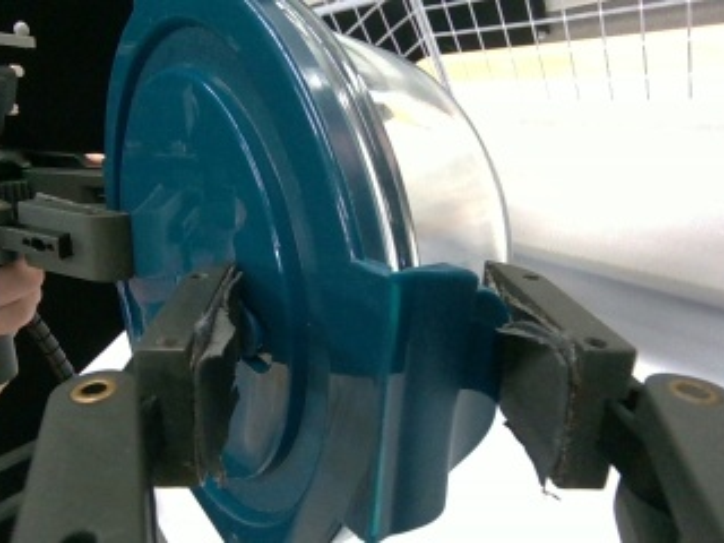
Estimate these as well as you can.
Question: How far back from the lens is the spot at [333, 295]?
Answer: 7.6 centimetres

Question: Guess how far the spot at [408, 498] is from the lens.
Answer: 7.7 centimetres

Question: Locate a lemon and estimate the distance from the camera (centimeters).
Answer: not in view

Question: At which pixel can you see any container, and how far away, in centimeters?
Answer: [250, 170], 8.8 centimetres

